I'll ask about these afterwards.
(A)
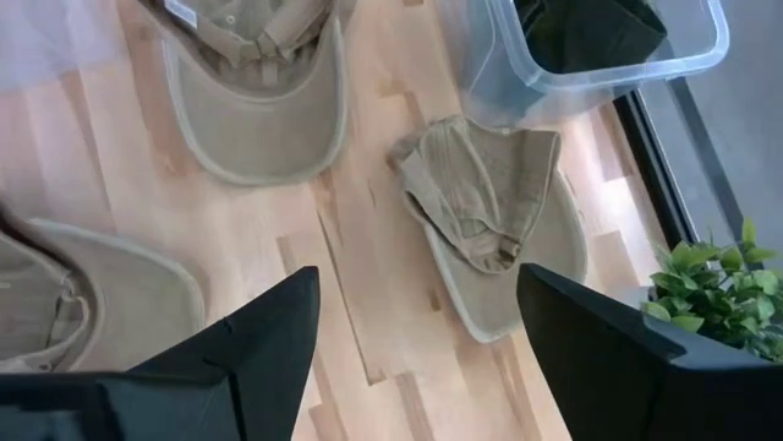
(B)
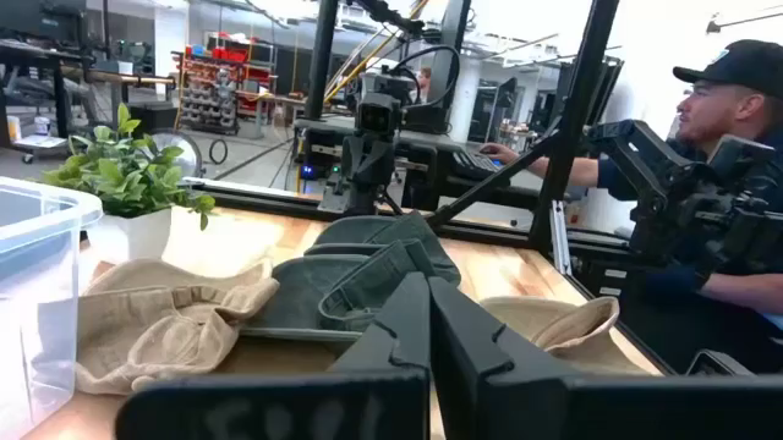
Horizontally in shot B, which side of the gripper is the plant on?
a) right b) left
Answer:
b
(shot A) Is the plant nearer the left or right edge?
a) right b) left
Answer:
a
